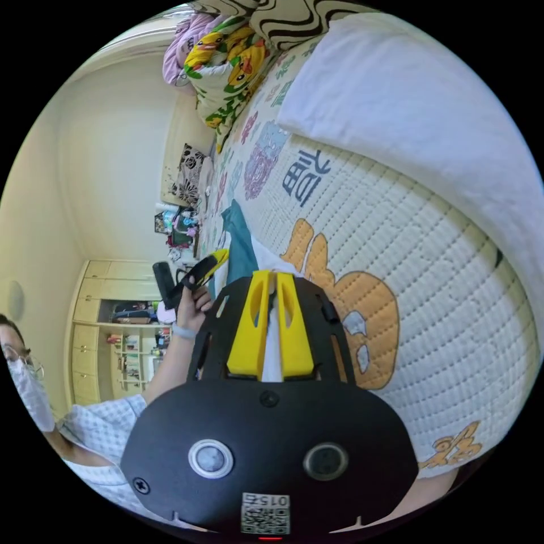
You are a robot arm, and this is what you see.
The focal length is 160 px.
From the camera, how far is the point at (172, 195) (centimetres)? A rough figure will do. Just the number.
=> 177
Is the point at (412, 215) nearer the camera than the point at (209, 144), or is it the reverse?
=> point at (412, 215)
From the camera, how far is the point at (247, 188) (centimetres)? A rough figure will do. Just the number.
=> 32
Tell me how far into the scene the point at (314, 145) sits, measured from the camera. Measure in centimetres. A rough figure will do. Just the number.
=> 15
